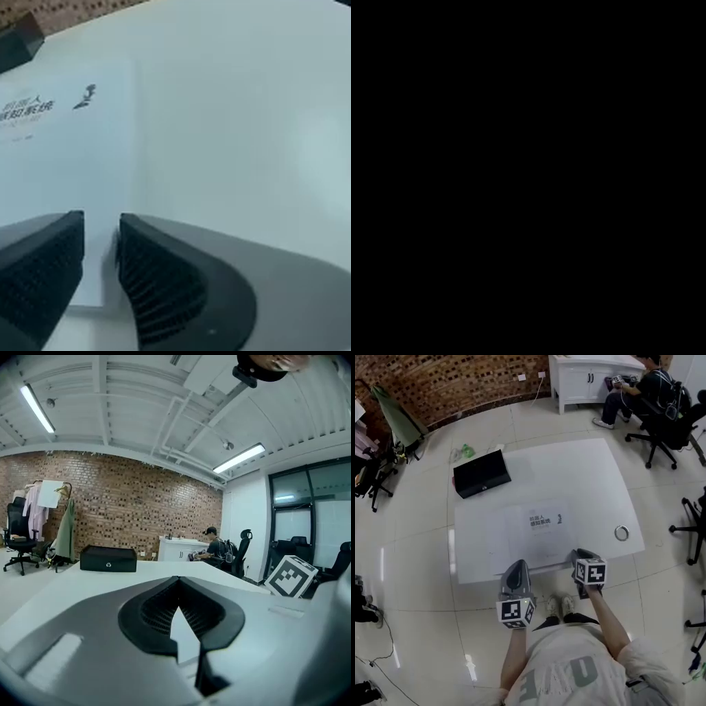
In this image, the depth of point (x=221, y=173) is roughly 6 inches.
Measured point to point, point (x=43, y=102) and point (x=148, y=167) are 6 inches apart.
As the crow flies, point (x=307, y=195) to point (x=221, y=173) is 2 inches.
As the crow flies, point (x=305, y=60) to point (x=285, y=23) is 3 inches.
